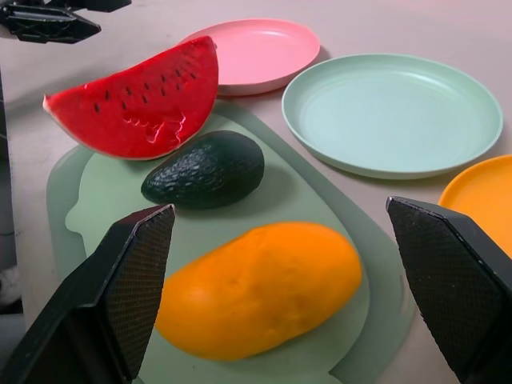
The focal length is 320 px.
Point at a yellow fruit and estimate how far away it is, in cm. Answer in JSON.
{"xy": [269, 286], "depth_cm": 14.7}
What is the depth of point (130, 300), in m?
0.067
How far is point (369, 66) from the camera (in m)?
0.359
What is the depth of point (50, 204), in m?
0.263
